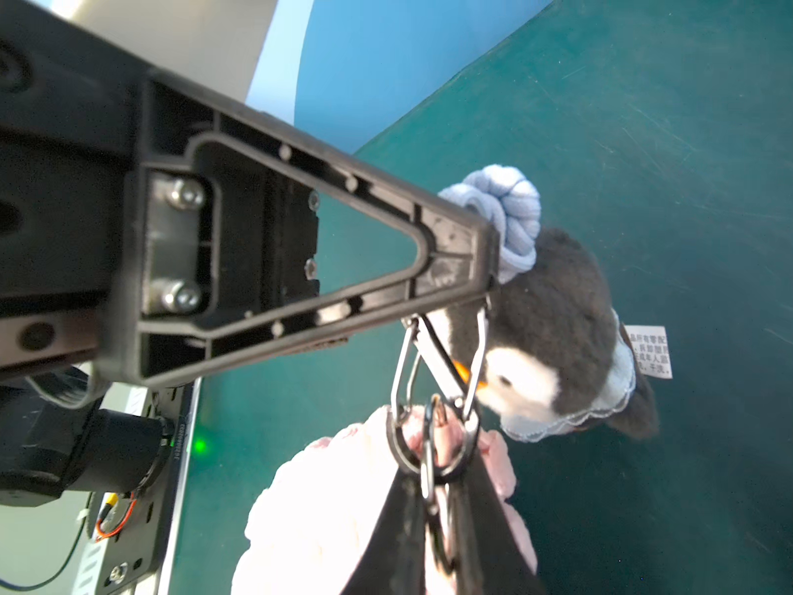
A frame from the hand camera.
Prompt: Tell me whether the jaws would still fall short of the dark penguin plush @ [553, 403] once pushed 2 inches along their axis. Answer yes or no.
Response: no

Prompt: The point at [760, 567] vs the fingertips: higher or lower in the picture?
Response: lower

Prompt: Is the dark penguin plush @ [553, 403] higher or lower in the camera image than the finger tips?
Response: higher

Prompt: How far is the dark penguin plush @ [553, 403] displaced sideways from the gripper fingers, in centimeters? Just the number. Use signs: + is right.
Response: 4.7

